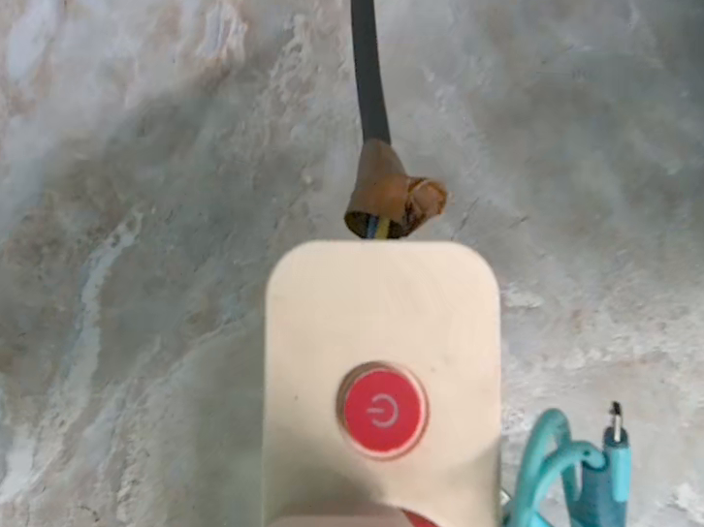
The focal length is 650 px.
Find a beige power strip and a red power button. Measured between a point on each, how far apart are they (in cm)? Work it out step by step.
Beige power strip: pixel (383, 318), depth ≈ 12.6 cm
Red power button: pixel (383, 403), depth ≈ 12.4 cm
Difference in the image plane ≈ 1.5 cm
Depth difference = 12.6 - 12.4 = 0.2 cm
Distance = √(difference in the image plane² + depth difference²) = √(1.5² + 0.2²) = 1.5 cm
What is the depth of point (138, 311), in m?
0.212
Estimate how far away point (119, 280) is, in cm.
21.3
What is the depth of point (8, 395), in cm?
20.2
